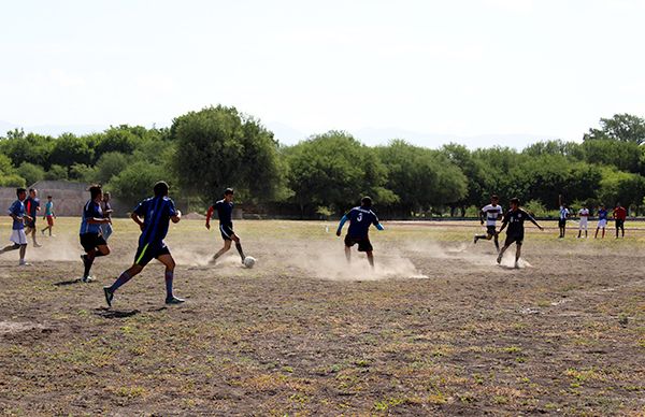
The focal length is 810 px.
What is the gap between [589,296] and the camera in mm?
15992

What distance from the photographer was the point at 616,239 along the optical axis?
4212cm

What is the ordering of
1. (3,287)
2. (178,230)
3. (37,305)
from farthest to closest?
1. (178,230)
2. (3,287)
3. (37,305)

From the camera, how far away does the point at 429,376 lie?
856cm

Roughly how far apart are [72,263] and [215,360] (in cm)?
1413

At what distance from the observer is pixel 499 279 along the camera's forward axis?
1914 cm

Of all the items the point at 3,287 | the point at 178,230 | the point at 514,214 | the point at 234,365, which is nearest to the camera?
the point at 234,365

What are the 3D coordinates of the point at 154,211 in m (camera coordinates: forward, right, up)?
(13.83, -2.87, -0.05)

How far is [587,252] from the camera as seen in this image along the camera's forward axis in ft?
104

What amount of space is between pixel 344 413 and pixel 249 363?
2.29 metres

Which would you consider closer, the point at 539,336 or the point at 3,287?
the point at 539,336

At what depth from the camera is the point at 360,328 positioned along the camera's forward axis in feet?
38.3

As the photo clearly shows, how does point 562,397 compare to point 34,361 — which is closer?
point 562,397

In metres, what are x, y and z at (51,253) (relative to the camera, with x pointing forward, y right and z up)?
(26.16, -8.76, -1.44)

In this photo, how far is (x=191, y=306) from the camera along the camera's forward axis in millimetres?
13688

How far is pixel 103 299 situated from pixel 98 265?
744 centimetres

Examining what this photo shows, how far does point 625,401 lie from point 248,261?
14715mm

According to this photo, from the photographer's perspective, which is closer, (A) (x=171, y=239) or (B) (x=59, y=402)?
(B) (x=59, y=402)

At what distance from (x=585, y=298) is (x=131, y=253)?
16494 millimetres

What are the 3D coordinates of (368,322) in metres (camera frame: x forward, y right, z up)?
(12.17, 0.69, -1.72)

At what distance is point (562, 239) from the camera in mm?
41594

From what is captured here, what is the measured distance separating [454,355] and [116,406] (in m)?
4.19

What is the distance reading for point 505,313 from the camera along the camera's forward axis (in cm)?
1337
